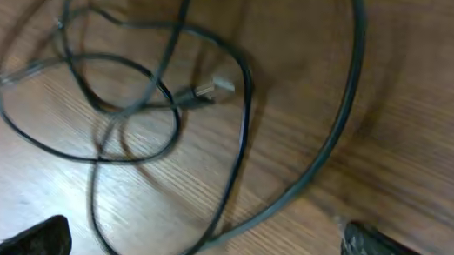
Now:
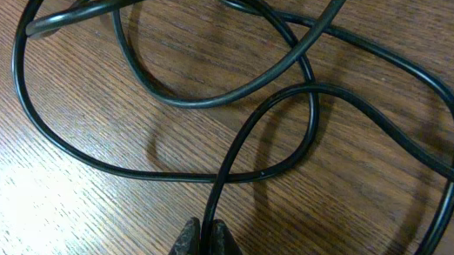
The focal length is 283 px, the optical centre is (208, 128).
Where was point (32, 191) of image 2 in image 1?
[43, 181]
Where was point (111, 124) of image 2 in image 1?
[80, 130]
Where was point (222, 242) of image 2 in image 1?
on the gripper
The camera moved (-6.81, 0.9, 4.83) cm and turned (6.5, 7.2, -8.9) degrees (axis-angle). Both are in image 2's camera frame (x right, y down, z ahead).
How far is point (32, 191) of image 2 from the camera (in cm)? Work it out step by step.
In image 1: (43, 181)
Lens distortion: small
With the camera's turn undone = (43, 181) rotated by (-6.5, -7.2, 8.9) degrees = (-23, 189)
Shift in x = -23 - 32 = -55 px
Pixels from centre = -23 - 208 = -231 px
Depth = (focal length · move right - pixels from centre · move ahead) / shift = (283 · (-6.81) - (-231) · 4.83) / (-55) = (-1927.23 - (-1115.73)) / (-55) = -811.5 / (-55) = 14.8 cm
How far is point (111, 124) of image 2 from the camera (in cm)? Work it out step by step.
In image 1: (80, 130)
Lens distortion: small
With the camera's turn undone = (80, 130) rotated by (-6.5, -7.2, 8.9) degrees = (33, 139)
Shift in x = 33 - 111 = -78 px
Pixels from centre = 33 - 208 = -175 px
Depth = (focal length · move right - pixels from centre · move ahead) / shift = (283 · (-6.81) - (-175) · 4.83) / (-78) = (-1927.23 - (-845.25)) / (-78) = -1081.98 / (-78) = 13.9 cm
